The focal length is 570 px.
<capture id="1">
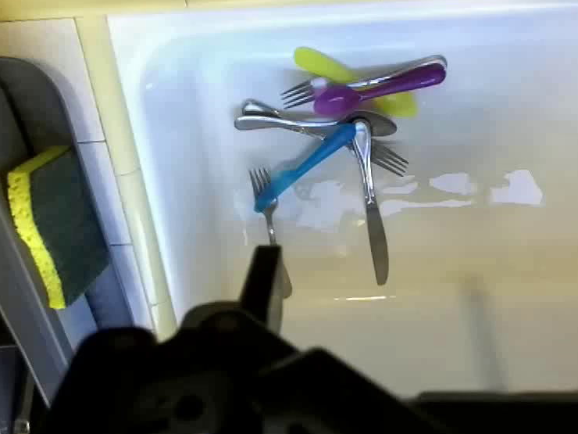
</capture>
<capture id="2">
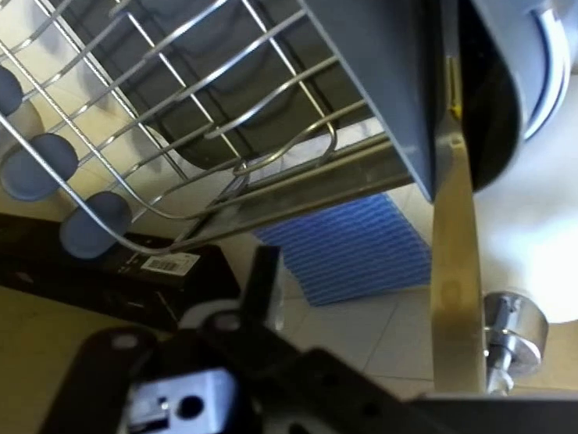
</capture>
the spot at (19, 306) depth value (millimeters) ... 1067
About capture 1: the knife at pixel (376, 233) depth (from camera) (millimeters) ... 762
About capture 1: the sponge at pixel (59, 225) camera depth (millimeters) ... 487
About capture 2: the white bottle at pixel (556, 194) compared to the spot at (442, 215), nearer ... spot at (442, 215)
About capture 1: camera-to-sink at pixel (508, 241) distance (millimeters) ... 760
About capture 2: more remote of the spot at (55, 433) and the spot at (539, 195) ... spot at (539, 195)
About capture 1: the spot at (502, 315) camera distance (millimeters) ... 782
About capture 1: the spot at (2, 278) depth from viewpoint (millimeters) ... 447
